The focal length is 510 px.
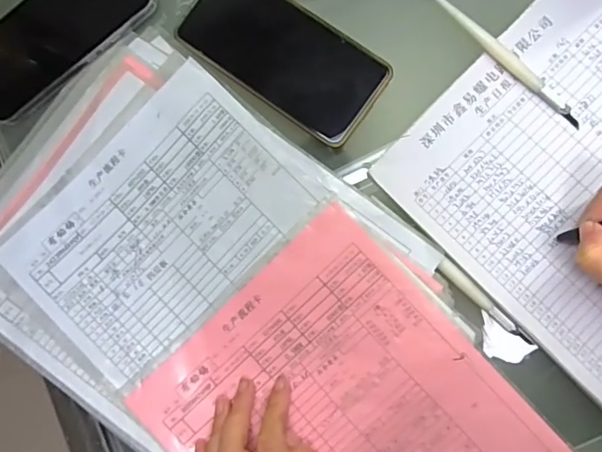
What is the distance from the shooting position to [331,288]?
0.36 metres

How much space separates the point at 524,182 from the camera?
357 millimetres

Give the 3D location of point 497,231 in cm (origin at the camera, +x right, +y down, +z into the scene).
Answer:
(14.0, 0.3, 35.8)

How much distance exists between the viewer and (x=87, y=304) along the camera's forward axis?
1.284 ft

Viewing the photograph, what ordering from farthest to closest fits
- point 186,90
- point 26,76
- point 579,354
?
point 26,76 → point 186,90 → point 579,354

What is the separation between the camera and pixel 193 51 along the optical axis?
38.9 cm

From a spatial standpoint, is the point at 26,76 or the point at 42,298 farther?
the point at 26,76

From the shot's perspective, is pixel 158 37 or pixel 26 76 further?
pixel 26 76

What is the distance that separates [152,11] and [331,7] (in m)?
0.15

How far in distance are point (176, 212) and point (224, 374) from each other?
0.12 m

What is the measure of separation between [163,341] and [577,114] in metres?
0.34

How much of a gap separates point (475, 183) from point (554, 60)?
0.11m

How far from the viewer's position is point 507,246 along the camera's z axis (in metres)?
0.36

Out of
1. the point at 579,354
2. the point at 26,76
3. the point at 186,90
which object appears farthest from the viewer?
the point at 26,76

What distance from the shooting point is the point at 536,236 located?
0.35 metres

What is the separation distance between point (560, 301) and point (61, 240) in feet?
1.21

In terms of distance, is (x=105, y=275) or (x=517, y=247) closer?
(x=517, y=247)

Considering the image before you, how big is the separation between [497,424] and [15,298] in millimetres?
360

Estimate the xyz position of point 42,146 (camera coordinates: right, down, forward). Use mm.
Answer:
(-204, -64, 412)

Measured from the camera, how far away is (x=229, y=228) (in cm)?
38.0

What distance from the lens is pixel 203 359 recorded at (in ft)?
1.26

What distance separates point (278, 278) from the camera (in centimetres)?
37.1

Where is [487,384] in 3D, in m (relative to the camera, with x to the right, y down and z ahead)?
(0.129, 0.108, 0.353)
